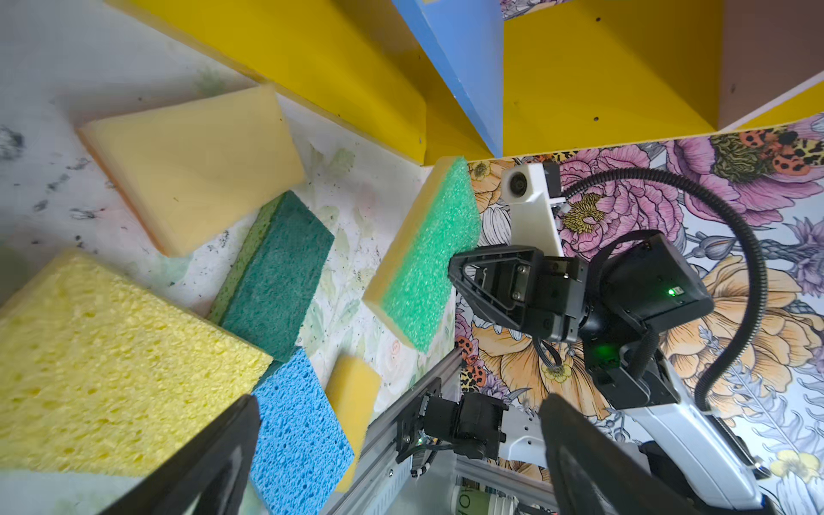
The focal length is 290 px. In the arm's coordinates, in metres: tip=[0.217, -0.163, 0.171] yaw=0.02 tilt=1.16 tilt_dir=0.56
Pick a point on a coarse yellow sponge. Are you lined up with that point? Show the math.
Coarse yellow sponge: pixel (121, 372)
Going straight down, the gripper lands at: (172, 354)
Gap right in the picture ≈ -0.018 m
Gap up in the picture ≈ -0.004 m
Picture right, in the arm's axes = (cos(yaw), sin(yaw)) = (cos(0.02), sin(0.02)) = (1.000, 0.020)
Picture up, in the arm's axes = (-sin(yaw), cos(yaw)) = (-0.020, 1.000)
Move = gap right × picture right + gap up × picture up = -0.018 × (1.000, 0.020) + (-0.004) × (-0.020, 1.000) = (-0.018, -0.004) m
New position = tip + move = (0.217, -0.163) + (-0.018, -0.004) = (0.199, -0.167) m
Distance to move = √((-0.018)² + (-0.004)²) = 0.018 m
Lined up (within 0.02 m)? 0.018 < 0.02, so yes
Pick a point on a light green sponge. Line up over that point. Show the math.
Light green sponge: pixel (407, 292)
Going straight down, the gripper lands at: (172, 354)
Gap right in the picture ≈ 0.069 m
Gap up in the picture ≈ 0.029 m
Picture right, in the arm's axes = (cos(yaw), sin(yaw)) = (cos(0.02), sin(0.02)) = (1.000, 0.020)
Picture up, in the arm's axes = (-sin(yaw), cos(yaw)) = (-0.020, 1.000)
Move = gap right × picture right + gap up × picture up = 0.069 × (1.000, 0.020) + 0.029 × (-0.020, 1.000) = (0.068, 0.030) m
New position = tip + move = (0.217, -0.163) + (0.068, 0.030) = (0.285, -0.133) m
Distance to move = √(0.068² + 0.030²) = 0.074 m
Lined up before moving (within 0.02 m)? 0.074 ≥ 0.02, so no
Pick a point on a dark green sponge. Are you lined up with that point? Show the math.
Dark green sponge: pixel (270, 285)
Going straight down, the gripper lands at: (172, 354)
Gap right in the picture ≈ 0.070 m
Gap up in the picture ≈ 0.028 m
Picture right, in the arm's axes = (cos(yaw), sin(yaw)) = (cos(0.02), sin(0.02)) = (1.000, 0.020)
Picture up, in the arm's axes = (-sin(yaw), cos(yaw)) = (-0.020, 1.000)
Move = gap right × picture right + gap up × picture up = 0.070 × (1.000, 0.020) + 0.028 × (-0.020, 1.000) = (0.069, 0.029) m
New position = tip + move = (0.217, -0.163) + (0.069, 0.029) = (0.286, -0.134) m
Distance to move = √(0.069² + 0.029²) = 0.075 m
Lined up (within 0.02 m)? 0.075 ≥ 0.02, so no
